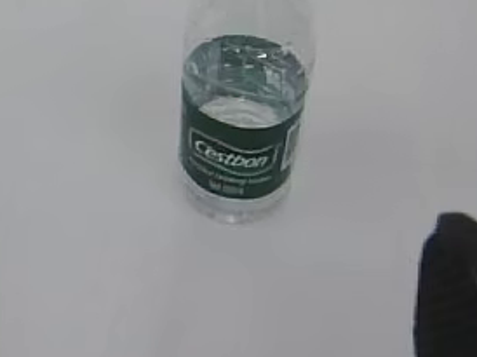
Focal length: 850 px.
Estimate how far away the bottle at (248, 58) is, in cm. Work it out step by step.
Real size: about 5.6 cm
Endpoints: (185, 54), (312, 62)
Apparent size = sqrt((312 - 185)^2 + (62 - 54)^2) = 127 px
Distance = focal length * real size / apparent size = 850 * 5.6 / 127 = 37.5 cm
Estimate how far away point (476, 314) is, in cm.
9.9
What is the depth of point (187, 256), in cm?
41.9
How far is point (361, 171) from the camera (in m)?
0.459
